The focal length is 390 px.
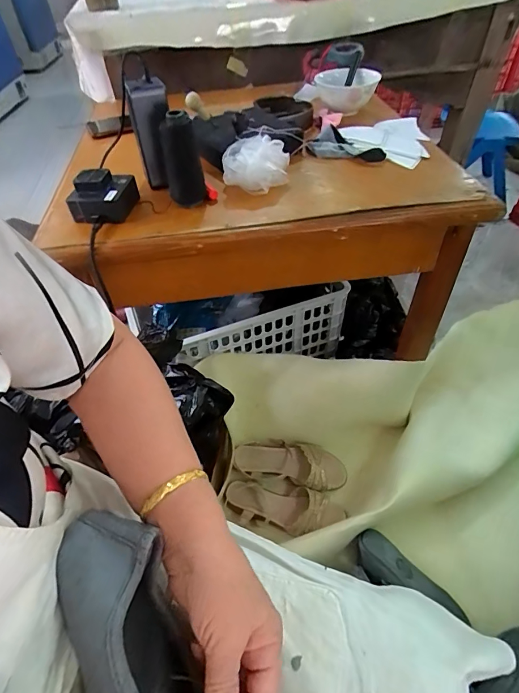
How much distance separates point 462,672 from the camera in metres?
0.311

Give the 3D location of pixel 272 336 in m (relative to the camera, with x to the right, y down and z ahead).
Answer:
(0.031, -0.023, 0.905)

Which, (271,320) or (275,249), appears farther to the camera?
(271,320)

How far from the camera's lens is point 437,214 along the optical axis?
525 mm

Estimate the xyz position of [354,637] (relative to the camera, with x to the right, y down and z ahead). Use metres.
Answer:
(0.077, 0.236, 0.318)

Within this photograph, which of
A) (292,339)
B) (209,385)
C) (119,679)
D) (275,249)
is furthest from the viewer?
(292,339)

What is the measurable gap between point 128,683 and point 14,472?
15.3cm

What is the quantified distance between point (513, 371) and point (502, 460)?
0.886 feet

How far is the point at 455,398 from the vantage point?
975mm

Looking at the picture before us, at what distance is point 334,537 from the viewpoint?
2.324 ft

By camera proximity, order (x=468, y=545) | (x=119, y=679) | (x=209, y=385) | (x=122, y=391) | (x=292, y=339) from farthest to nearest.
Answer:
(x=292, y=339) → (x=468, y=545) → (x=209, y=385) → (x=122, y=391) → (x=119, y=679)

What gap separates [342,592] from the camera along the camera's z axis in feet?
1.141

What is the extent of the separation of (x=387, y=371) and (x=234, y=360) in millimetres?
333

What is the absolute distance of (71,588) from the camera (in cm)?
27.2

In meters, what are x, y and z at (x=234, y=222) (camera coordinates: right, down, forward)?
(-0.032, -0.161, 0.509)

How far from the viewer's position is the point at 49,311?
0.275 m

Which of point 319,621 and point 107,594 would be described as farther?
point 319,621

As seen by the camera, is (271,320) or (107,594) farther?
(271,320)

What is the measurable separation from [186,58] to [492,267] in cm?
103.0

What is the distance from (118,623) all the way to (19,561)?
81 mm

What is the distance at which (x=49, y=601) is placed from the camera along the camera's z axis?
0.875 feet

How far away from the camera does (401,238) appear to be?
53.2 cm

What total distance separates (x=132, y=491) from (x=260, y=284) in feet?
1.144
